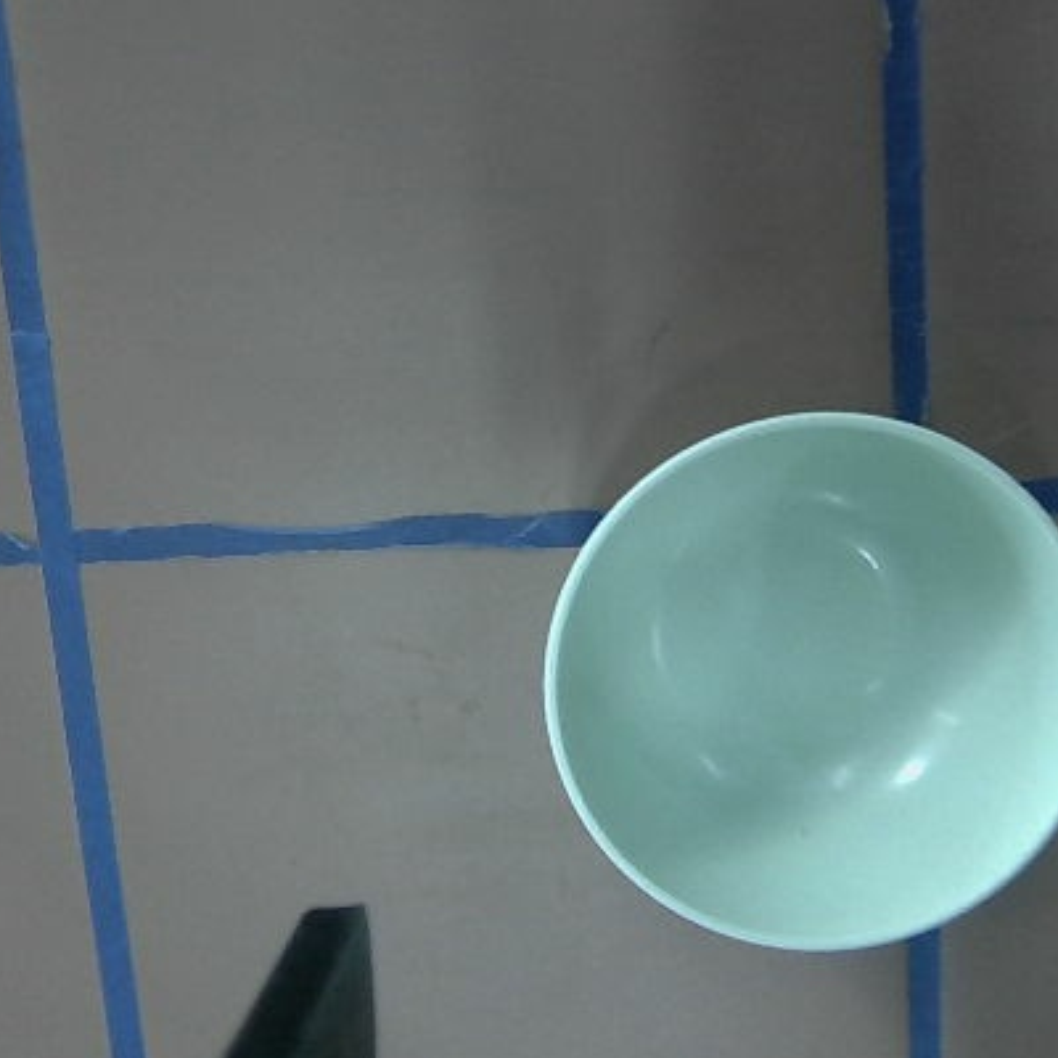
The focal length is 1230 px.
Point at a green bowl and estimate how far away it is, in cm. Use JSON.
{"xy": [826, 657], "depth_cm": 34.2}
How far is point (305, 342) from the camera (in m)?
0.33
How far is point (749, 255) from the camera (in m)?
0.33
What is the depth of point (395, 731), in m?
0.35
